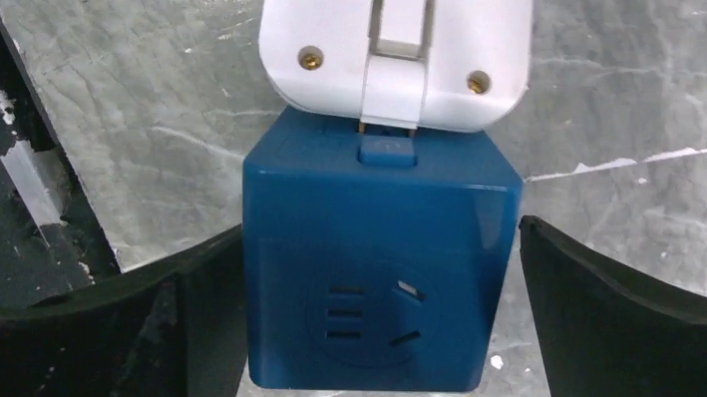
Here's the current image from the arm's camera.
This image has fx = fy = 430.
Q: Is the white plug seen at (396,24) within a radius of 20 centimeters around the gripper fingertips? Yes or no?
A: yes
Q: Is the blue cube socket seen at (381,210) within a radius of 3 centimeters around the gripper fingertips? Yes or no?
A: no
